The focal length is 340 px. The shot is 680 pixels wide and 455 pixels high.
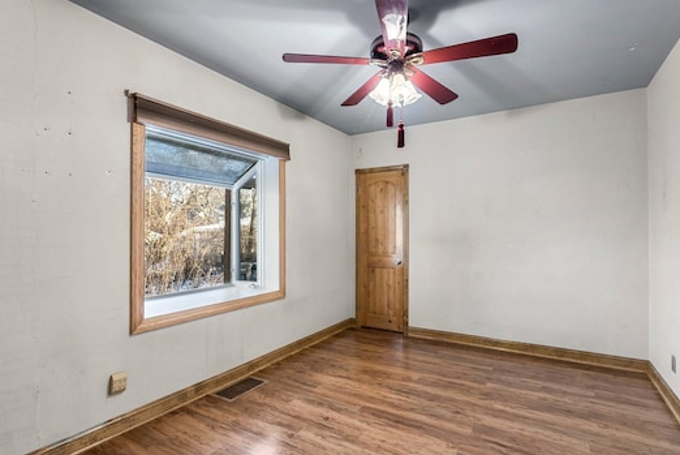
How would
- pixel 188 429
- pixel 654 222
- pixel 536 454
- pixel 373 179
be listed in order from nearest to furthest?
pixel 536 454 < pixel 188 429 < pixel 654 222 < pixel 373 179

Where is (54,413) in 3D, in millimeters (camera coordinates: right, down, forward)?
(-1592, 1045, 2031)

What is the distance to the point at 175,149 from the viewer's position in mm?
2973

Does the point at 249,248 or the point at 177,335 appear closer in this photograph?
the point at 177,335

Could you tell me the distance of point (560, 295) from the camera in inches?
130

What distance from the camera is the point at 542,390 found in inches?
105

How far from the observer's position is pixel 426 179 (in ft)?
13.5

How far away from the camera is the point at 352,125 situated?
13.9 feet

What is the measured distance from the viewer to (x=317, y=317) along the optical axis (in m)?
4.04

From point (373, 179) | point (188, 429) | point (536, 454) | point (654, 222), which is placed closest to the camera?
point (536, 454)

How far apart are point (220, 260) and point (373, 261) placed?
1951 millimetres

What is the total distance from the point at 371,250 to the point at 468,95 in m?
2.27

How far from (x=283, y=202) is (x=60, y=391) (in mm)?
2188

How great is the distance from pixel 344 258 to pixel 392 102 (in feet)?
8.75

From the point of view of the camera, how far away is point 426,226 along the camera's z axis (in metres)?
4.12

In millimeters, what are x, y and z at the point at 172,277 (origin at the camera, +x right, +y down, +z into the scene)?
(-1476, 441, 3138)

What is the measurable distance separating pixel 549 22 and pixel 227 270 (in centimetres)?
346

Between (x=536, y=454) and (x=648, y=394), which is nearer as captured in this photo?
(x=536, y=454)

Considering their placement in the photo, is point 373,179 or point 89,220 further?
point 373,179

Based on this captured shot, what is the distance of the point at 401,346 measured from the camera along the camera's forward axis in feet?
12.6

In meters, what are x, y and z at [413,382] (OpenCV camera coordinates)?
(0.65, 1.34, 2.88)

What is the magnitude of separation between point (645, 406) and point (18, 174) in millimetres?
4328

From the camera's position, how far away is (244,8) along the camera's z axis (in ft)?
6.80
